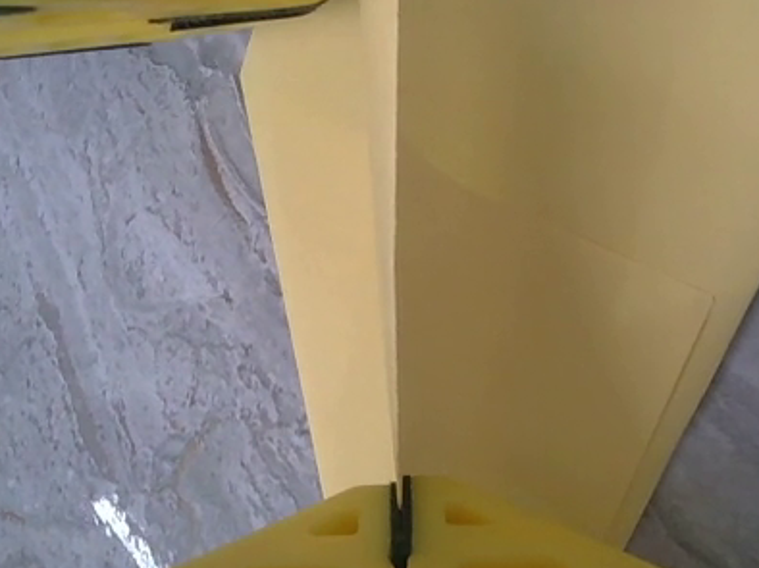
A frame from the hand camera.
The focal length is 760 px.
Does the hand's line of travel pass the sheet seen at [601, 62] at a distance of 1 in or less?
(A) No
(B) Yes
(A) No

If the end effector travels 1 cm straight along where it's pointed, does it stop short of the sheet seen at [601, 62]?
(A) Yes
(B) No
(A) Yes

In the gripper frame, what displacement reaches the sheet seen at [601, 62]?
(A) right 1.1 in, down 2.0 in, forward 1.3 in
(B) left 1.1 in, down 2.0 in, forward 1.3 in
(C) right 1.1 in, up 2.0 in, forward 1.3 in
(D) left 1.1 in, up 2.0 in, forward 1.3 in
(C) right 1.1 in, up 2.0 in, forward 1.3 in

